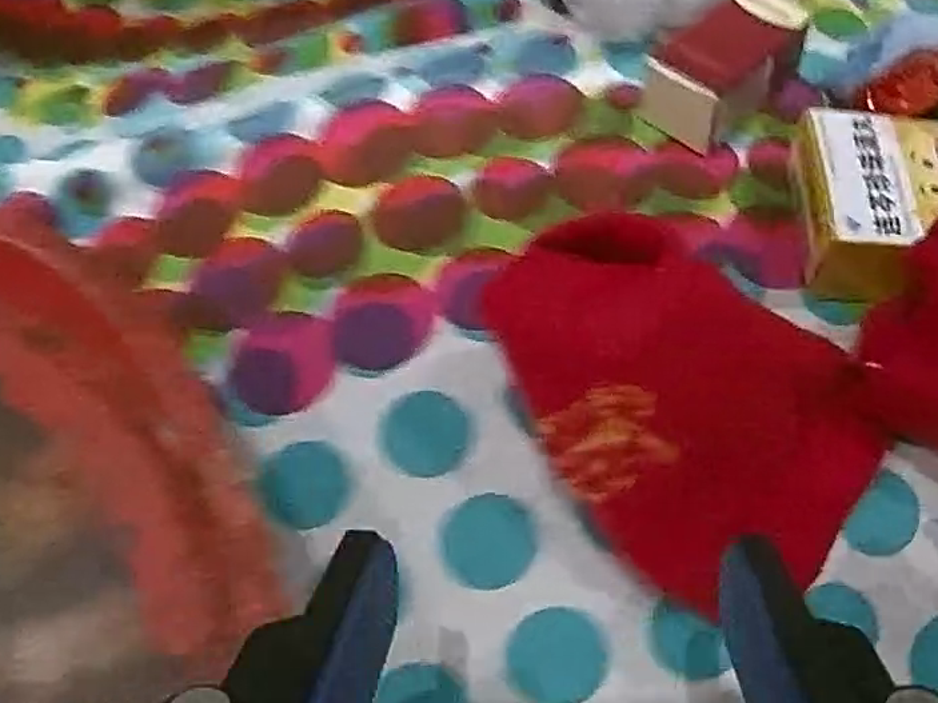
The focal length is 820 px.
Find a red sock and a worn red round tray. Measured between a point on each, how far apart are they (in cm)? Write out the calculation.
Red sock: pixel (691, 418), depth ≈ 16.8 cm
Worn red round tray: pixel (62, 550), depth ≈ 18.7 cm
Difference across the image ≈ 16.7 cm
Depth difference = 18.7 - 16.8 = 1.9 cm
Distance = √(difference across the image² + depth difference²) = √(16.7² + 1.9²) = 16.8 cm
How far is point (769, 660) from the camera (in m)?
0.090
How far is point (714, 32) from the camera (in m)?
0.251
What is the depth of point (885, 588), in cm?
18.7
